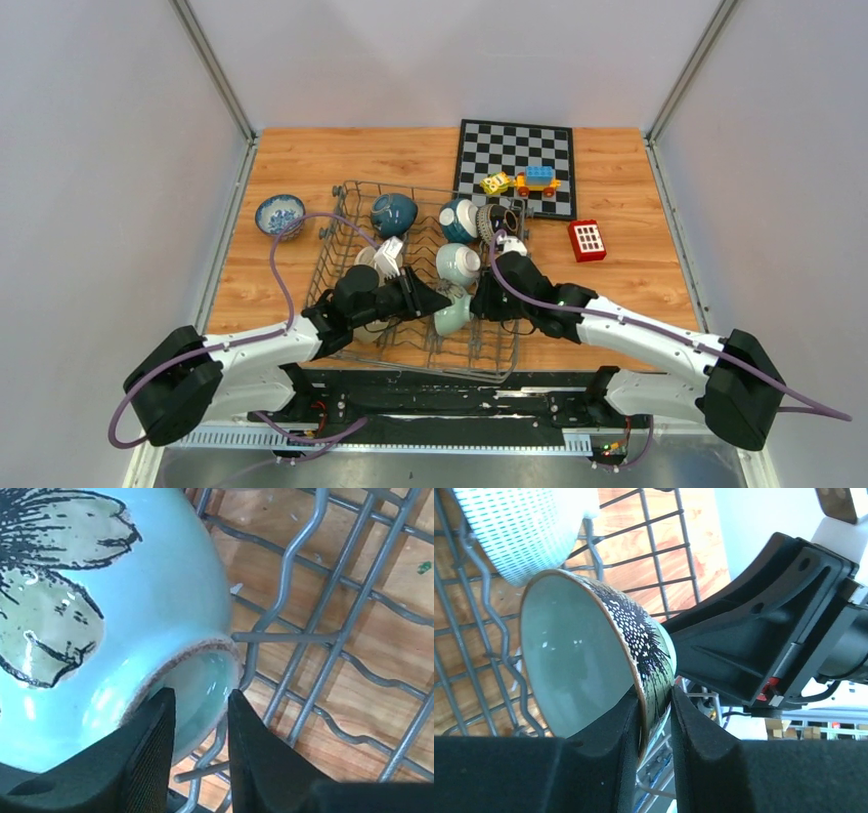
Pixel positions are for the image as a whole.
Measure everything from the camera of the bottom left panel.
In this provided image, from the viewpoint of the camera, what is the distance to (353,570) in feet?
0.673

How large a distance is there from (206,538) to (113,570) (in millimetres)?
38

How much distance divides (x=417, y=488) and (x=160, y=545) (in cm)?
11.0

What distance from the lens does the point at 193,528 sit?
144 mm

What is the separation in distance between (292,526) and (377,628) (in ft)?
0.191

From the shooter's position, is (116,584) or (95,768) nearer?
(95,768)

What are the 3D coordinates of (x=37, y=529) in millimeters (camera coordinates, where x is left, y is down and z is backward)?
(46, -31, -121)

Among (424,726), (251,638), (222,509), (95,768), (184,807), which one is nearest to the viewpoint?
(95,768)

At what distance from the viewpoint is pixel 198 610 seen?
0.138 meters

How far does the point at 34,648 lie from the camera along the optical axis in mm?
118

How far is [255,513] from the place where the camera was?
0.219 m

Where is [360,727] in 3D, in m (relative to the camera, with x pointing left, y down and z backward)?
(-0.065, 0.035, -0.218)

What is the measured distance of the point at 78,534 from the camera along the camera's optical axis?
0.402 feet

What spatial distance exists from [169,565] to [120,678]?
0.034 m

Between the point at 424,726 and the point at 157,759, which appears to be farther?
the point at 424,726

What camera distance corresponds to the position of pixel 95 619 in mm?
120

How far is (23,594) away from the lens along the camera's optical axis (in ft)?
0.387
